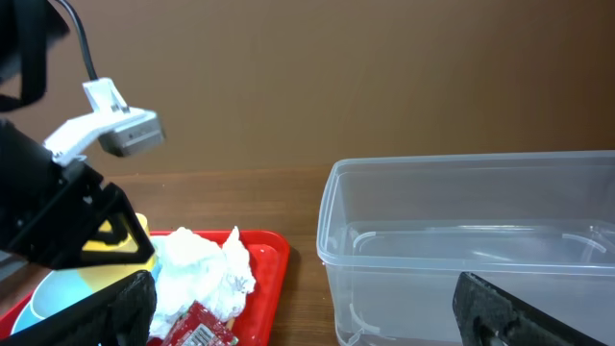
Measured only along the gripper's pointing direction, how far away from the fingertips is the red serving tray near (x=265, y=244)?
That'd be 10.3 in.

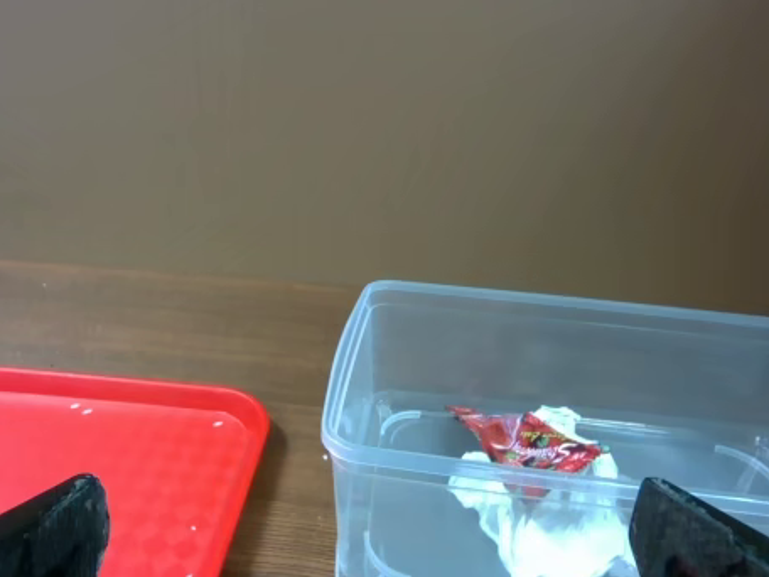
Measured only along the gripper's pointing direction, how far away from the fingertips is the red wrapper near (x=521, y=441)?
That'd be 7.8 in.

